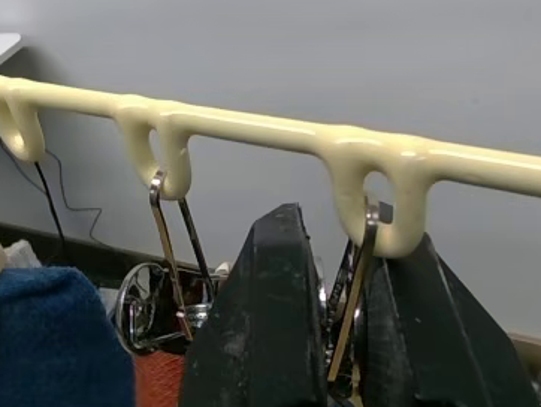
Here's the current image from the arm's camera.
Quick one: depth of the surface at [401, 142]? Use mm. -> 77 mm
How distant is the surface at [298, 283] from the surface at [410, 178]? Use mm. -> 20 mm
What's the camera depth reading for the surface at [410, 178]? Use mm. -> 76 mm
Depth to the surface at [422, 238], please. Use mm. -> 81 mm
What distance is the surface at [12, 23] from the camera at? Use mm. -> 914 mm
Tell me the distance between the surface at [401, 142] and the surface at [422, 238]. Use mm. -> 14 mm
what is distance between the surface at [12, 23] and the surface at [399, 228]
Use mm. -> 987 mm
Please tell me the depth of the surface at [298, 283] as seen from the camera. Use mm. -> 76 mm
